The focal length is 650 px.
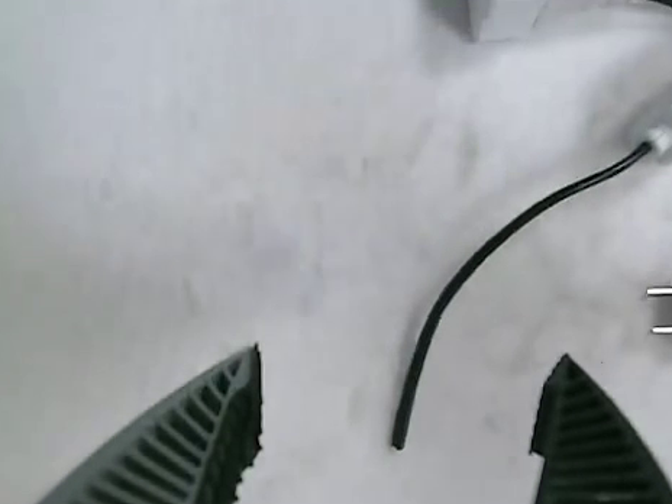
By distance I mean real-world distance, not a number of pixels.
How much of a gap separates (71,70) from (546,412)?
0.723ft

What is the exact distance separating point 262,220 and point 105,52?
0.093 m

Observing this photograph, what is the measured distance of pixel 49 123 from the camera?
0.245m

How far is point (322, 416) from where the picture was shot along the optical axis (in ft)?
0.722

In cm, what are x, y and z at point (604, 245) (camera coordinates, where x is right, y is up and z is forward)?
(9.1, 0.2, 22.9)

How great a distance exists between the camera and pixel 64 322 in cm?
22.9

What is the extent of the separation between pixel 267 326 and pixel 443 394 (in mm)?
64

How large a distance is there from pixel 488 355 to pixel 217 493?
0.145 metres

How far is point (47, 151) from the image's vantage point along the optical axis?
24.3cm

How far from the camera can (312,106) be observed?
0.795 ft

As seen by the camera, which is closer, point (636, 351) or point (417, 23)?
point (636, 351)

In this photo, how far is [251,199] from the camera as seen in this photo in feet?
0.775

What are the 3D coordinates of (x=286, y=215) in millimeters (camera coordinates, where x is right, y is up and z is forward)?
(-18, 13, 235)

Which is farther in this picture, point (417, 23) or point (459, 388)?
point (417, 23)

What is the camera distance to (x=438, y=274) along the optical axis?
0.750 ft

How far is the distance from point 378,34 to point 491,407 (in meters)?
0.141

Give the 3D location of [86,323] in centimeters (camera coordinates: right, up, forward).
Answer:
(-8.9, -2.6, 22.9)

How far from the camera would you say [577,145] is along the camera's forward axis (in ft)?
0.773

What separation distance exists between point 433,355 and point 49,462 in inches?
5.34

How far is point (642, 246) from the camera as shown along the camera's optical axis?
0.748 ft

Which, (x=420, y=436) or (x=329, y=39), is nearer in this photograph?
(x=420, y=436)
